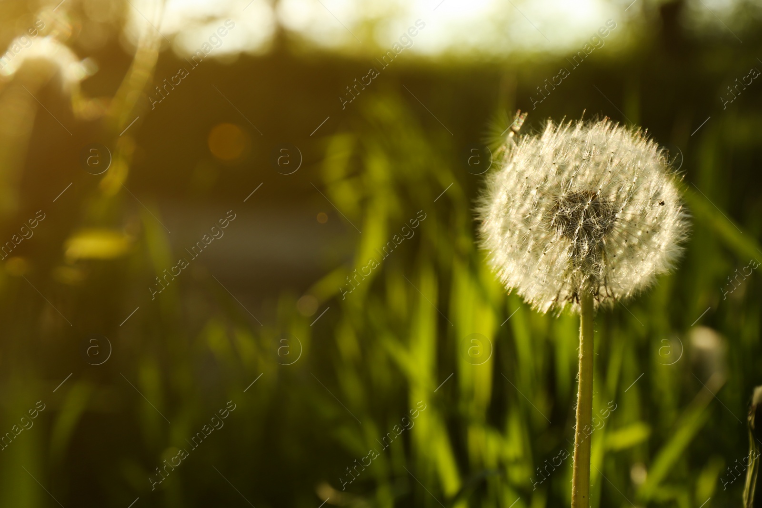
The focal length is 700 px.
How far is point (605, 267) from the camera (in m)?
0.146
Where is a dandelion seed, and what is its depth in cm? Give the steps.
Position in the image: (582, 214)
Endpoints: (482, 237), (678, 192)
Size in the image = √((678 - 482)² + (237 - 192)²) = 201 px
True size ≈ 4.4 cm
Distance = focal length · true size / size in the image = 700 · 4.4 / 201 = 15.3 cm
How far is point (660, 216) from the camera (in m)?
0.152
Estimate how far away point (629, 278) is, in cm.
15.0
